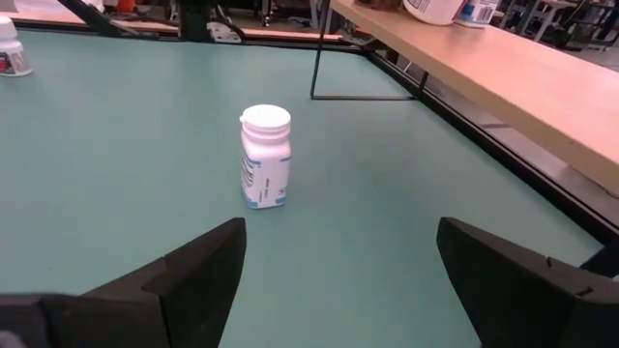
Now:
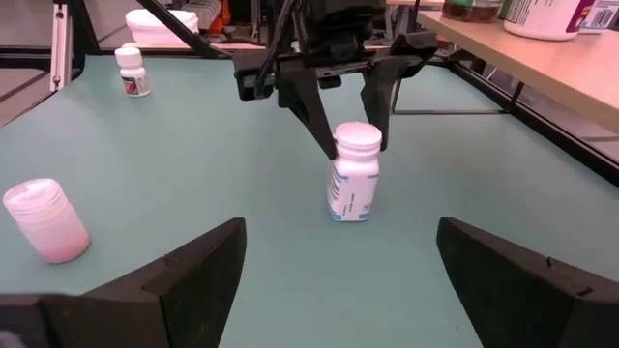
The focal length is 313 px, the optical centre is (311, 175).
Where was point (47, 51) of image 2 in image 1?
out of view
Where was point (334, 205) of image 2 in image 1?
[248, 192]
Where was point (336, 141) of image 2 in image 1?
[244, 125]
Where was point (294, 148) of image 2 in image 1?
[209, 134]
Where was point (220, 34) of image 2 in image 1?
[131, 13]
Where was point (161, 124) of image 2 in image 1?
[46, 109]
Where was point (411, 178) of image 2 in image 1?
[328, 161]
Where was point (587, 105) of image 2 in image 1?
[469, 88]
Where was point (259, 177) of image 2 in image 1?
[169, 166]
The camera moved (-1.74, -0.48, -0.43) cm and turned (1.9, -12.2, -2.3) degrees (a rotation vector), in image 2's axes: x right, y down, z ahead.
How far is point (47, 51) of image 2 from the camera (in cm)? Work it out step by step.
Match in image 1: out of view, so can't triangulate
Depth ≈ 58.1 cm
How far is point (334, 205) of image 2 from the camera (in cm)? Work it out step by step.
Match in image 1: (248, 192)
Lens distortion: small
Without the rotation = (248, 192) rotated by (-1.9, 12.2, 2.3) degrees = (315, 201)
Shift in x = 315 − 334 = -19 px
Pixels from centre = 315 − 311 = 4 px
Depth = (focal length × move right − pixels from centre × move ahead) ÷ shift = (313 × (-1.74) − 4 × (-0.43)) ÷ (-19) = (-544.62 − (-1.72)) ÷ (-19) = -542.9 ÷ (-19) = 28.6 cm
